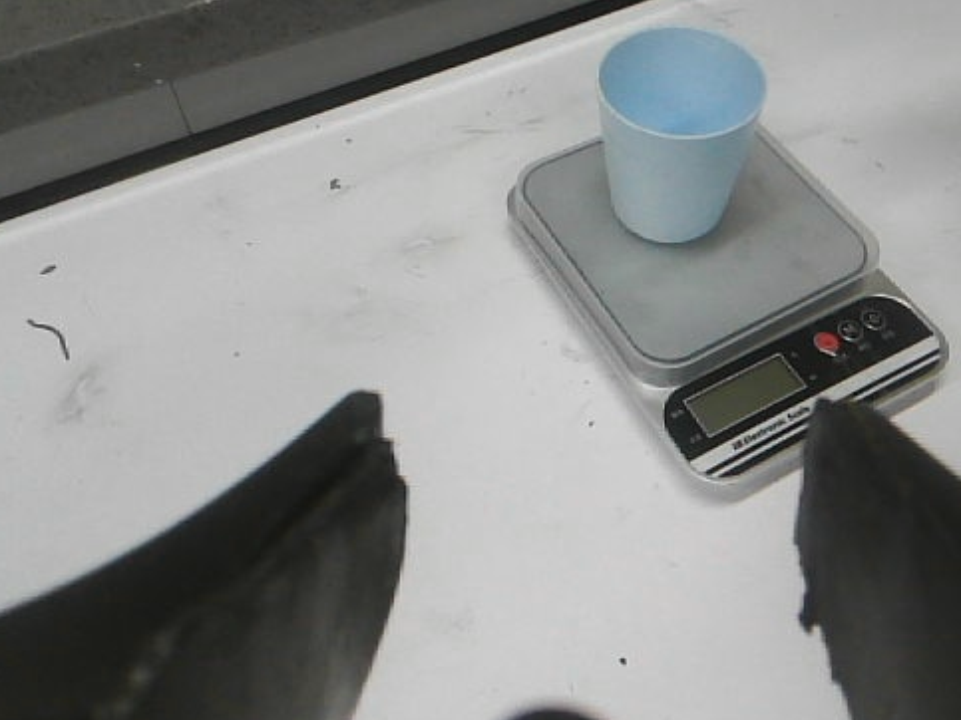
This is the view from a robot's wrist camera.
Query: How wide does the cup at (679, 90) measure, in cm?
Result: about 6.4 centimeters
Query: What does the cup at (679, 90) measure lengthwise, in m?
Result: about 0.099 meters
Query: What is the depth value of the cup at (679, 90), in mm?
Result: about 461 millimeters
